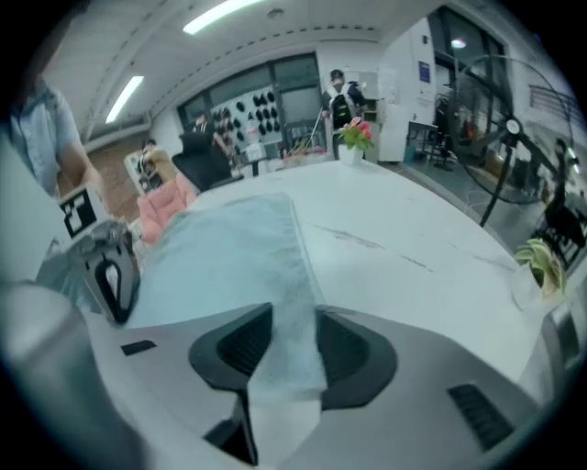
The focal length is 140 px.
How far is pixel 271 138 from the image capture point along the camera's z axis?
279.0 centimetres

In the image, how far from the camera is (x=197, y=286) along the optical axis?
15.8cm

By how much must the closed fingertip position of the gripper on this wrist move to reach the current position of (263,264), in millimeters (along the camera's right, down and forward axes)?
(-31, -20, 61)

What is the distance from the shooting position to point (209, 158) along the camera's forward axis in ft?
3.29

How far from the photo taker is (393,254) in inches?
5.64

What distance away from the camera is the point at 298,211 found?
250mm

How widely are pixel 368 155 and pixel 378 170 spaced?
5.209 ft

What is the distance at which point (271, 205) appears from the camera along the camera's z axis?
28.2cm

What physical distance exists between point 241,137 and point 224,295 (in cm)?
384.6

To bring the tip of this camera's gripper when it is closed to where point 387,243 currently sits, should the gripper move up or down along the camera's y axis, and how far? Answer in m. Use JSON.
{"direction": "up", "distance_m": 0.046}

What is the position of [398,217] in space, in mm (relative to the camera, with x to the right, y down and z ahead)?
(167, -34, 191)

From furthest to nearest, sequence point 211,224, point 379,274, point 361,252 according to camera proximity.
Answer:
point 211,224 → point 361,252 → point 379,274

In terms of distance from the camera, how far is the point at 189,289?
156 mm

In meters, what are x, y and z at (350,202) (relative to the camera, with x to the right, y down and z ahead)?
(0.106, -0.067, 0.246)

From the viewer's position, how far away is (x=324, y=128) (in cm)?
245.5

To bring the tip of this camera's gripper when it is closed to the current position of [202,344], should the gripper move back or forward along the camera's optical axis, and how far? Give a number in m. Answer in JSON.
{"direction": "back", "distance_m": 0.054}

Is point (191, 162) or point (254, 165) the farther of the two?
point (254, 165)

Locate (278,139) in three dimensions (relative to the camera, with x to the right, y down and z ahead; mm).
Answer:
(-364, -2277, 2785)

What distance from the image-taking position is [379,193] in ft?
0.84

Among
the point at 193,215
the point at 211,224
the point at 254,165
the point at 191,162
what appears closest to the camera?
the point at 211,224

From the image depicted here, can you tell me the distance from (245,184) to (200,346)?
48.0 cm

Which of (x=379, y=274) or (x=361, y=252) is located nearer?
(x=379, y=274)

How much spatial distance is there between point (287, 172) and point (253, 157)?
261.8 centimetres

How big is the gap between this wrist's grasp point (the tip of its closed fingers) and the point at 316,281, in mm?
47

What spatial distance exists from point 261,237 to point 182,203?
1.70 meters

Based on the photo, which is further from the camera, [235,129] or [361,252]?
[235,129]

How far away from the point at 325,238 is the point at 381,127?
9.292 ft
